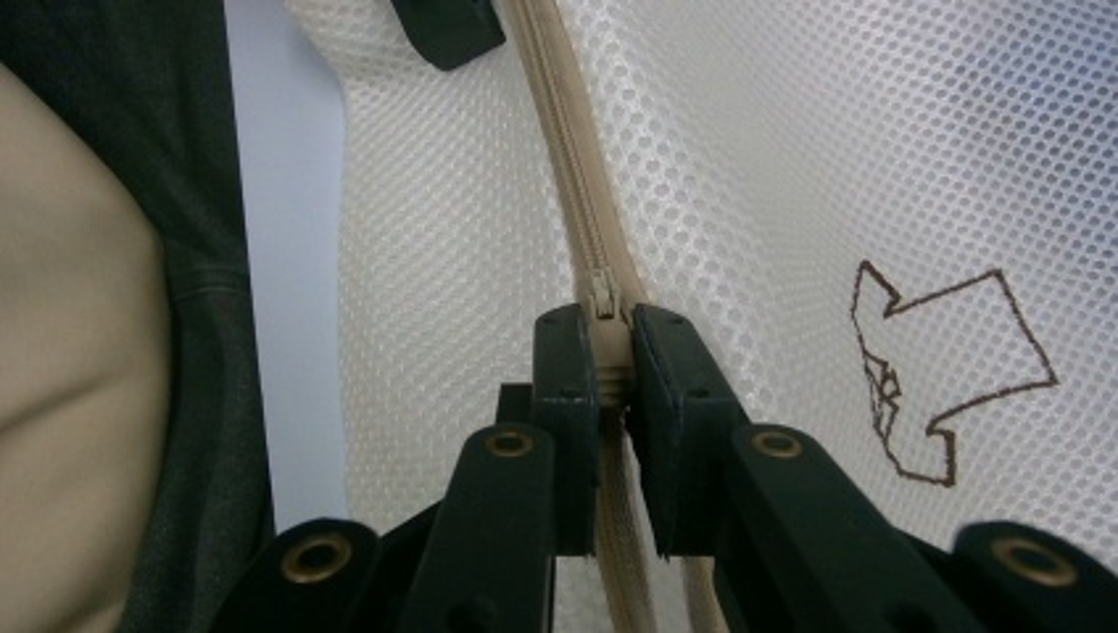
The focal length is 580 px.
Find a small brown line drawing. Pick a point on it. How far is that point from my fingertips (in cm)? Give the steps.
Where the fingertips would meet: at (603, 349), depth: about 11.2 cm
Small brown line drawing: at (874, 365), depth: about 16.1 cm
Forward = object depth - fingertip depth = 16.1 - 11.2 = 4.9 cm
Right of the fingertips: about 8.1 cm
Down from the fingertips: about 0.7 cm
Straight-line distance = sqrt(forward^2 + right^2 + down^2) = sqrt(4.9^2 + 8.1^2 + 0.7^2) = 9.5 cm
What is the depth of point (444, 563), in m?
0.05
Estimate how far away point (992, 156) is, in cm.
16.9
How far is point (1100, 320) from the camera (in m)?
0.16
